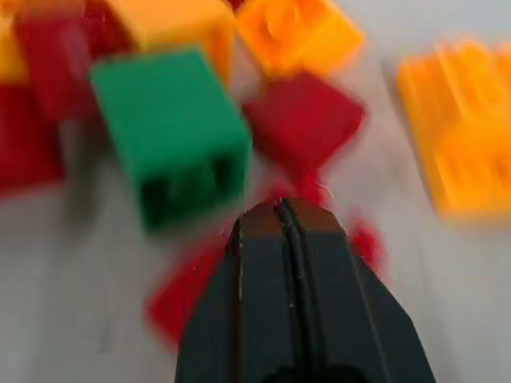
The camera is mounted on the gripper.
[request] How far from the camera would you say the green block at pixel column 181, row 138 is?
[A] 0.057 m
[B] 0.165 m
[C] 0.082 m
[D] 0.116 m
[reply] [D] 0.116 m
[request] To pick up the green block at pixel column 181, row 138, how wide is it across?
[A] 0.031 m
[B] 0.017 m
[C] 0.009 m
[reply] [A] 0.031 m
